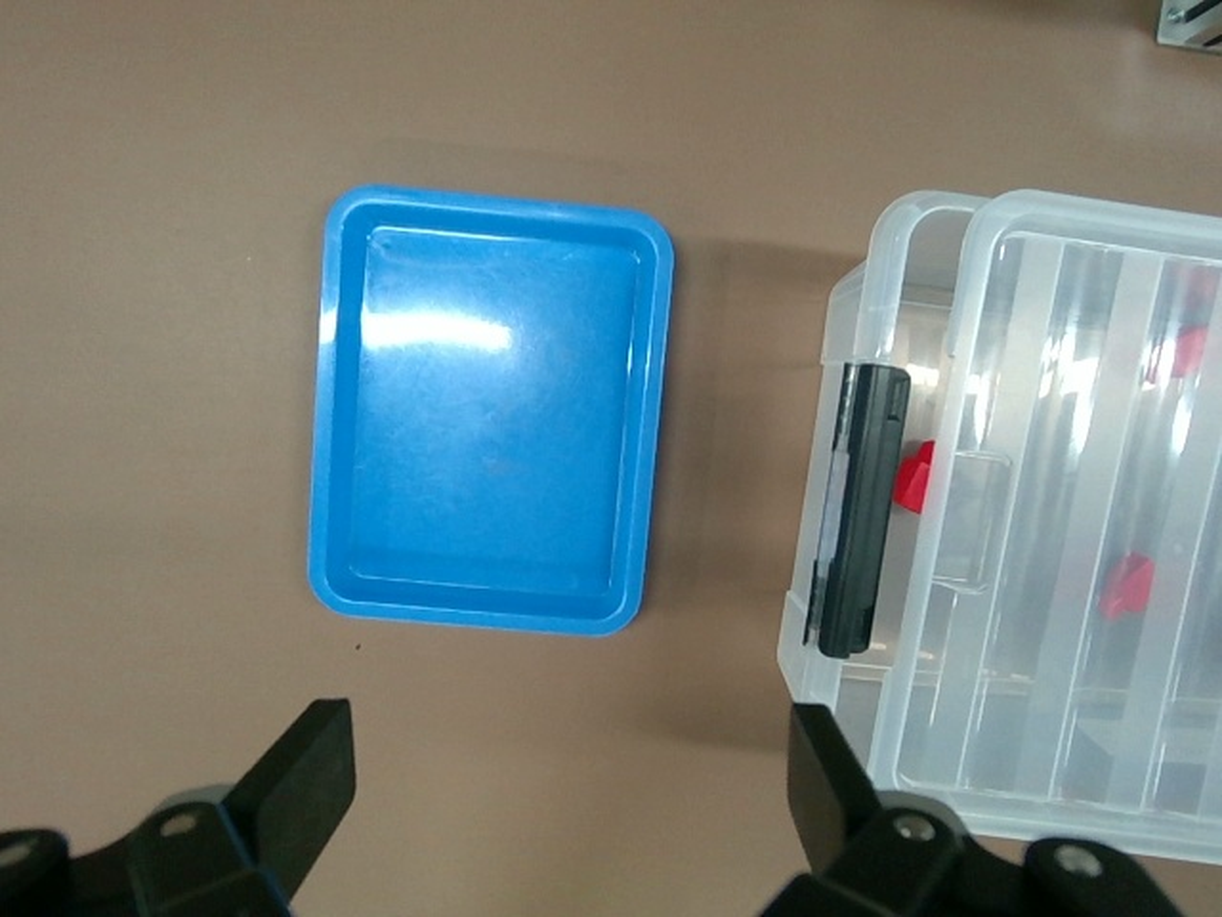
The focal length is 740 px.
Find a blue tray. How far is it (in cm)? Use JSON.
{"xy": [493, 329], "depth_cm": 58.9}
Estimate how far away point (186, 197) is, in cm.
57.0
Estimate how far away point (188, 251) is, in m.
0.575
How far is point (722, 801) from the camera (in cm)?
64.0
